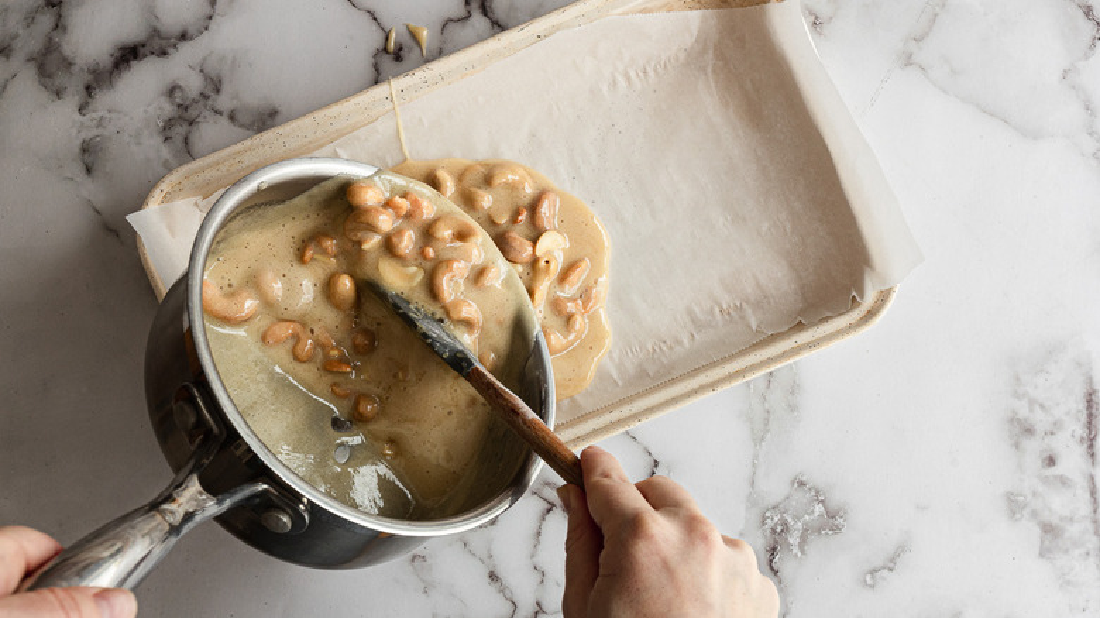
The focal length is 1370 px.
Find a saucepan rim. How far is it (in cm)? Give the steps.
Pixel: (237, 419)
Edges: (215, 202), (437, 535)
Apparent size = sqrt((437 - 215)**2 + (535 - 202)**2) = 400 px
True size ~ 17.4 cm
Distance = focal length * true size / apparent size = 1370 * 17.4 / 400 = 59.6 cm
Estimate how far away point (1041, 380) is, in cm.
83.9
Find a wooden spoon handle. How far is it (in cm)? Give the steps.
Pixel: (528, 425)
Edges: (471, 370), (583, 487)
Apparent size = sqrt((583 - 471)**2 + (487 - 370)**2) = 162 px
True size ~ 7.2 cm
Distance = focal length * true size / apparent size = 1370 * 7.2 / 162 = 60.9 cm
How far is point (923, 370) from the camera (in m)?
0.824
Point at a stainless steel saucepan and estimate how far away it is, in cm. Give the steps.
Pixel: (247, 463)
Edges: (23, 586), (552, 400)
Apparent size = sqrt((552 - 23)**2 + (586 - 400)**2) = 561 px
True size ~ 23.5 cm
Distance = focal length * true size / apparent size = 1370 * 23.5 / 561 = 57.4 cm
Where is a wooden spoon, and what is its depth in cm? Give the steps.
Pixel: (488, 385)
Edges: (370, 281), (581, 476)
Apparent size = sqrt((581 - 370)**2 + (476 - 281)**2) = 287 px
True size ~ 13.1 cm
Distance = focal length * true size / apparent size = 1370 * 13.1 / 287 = 62.5 cm
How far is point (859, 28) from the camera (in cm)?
83.1
